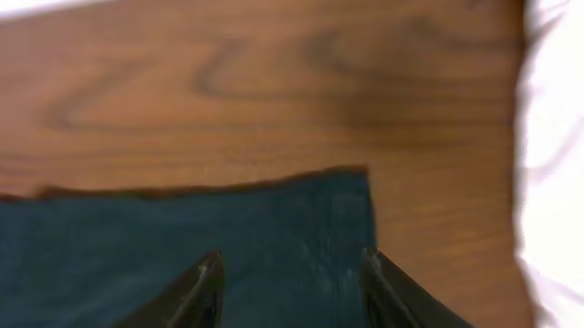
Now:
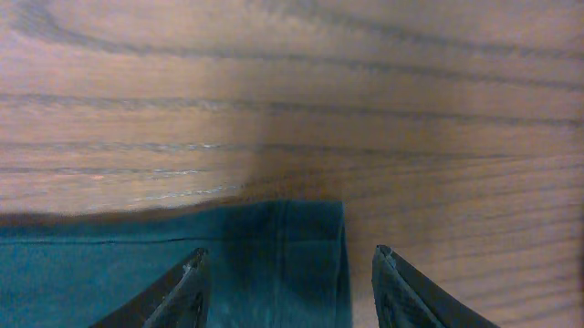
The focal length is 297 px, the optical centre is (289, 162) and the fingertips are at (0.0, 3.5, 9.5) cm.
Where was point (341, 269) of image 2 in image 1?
[368, 208]
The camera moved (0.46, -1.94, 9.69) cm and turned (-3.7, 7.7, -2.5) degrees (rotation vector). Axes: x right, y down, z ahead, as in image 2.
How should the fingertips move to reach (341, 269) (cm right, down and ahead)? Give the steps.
Match in image 1: (368, 208)
Lens distortion: small
Without the rotation = (368, 208) rotated by (3.7, -7.7, 2.5) degrees = (324, 190)
Shift in y = 190 - 269 = -79 px
Pixels from centre = 190 - 162 = 28 px
Depth = (focal length × move down - pixels from centre × move ahead) / shift = (297 × (-1.94) - 28 × 9.69) / (-79) = (-576.18 - 271.32) / (-79) = -847.5 / (-79) = 10.7 cm
Right of the camera = (x - centre x) × depth / focal length = (341 - 289) × 10.7 / 297 = 1.9 cm
Down from the camera = (y - centre y) × depth / focal length = (269 - 162) × 10.7 / 297 = 3.9 cm
Offset = (right, down, depth) - fingertips = (1.9, 3.9, 10.7) - (0.0, 3.5, 9.5) = (1.9, 0.4, 1.2) cm
Would closing now pinch that exact spot? maybe
